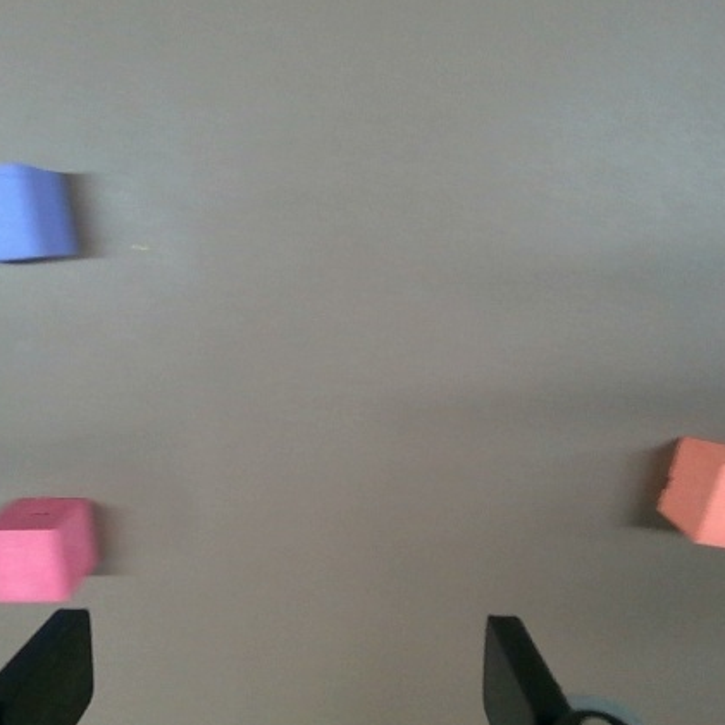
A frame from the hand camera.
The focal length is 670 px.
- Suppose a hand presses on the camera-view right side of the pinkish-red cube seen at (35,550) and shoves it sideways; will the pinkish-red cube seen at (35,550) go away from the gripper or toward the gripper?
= away from the gripper
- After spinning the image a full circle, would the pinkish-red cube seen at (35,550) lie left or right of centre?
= left
